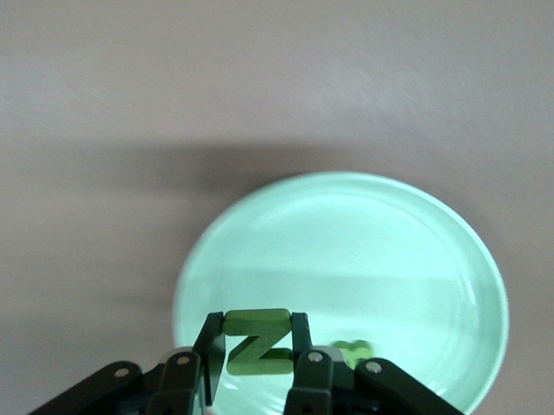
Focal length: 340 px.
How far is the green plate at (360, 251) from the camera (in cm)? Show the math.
Actual size ≈ 18.3 cm
Opposite edges: (198, 242), (507, 314)
Size in the image = √((507 − 198)² + (314 − 242)²) = 317 px
Depth = focal length × actual size ÷ size in the image = 340 × 18.3 ÷ 317 = 19.6 cm
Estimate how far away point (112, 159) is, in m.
0.213
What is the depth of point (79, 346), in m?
0.245
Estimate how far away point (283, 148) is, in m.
0.205
